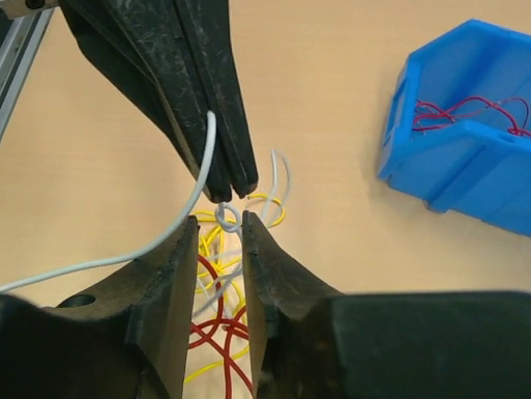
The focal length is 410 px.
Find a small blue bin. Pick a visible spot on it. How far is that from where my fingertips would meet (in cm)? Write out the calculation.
Where the fingertips would meet: pixel (219, 222), depth ≈ 14.9 cm
Small blue bin: pixel (474, 169), depth ≈ 32.6 cm
Forward = object depth - fingertip depth = 32.6 - 14.9 = 17.7 cm
Right of the fingertips ≈ 19.9 cm
Down from the fingertips ≈ -1.9 cm
Total distance = √(forward² + right² + down²) = √(17.7² + 19.9² + (-1.9)²) = 26.7 cm
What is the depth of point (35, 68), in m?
0.455
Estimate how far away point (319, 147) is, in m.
0.422
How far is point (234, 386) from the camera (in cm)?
29.1
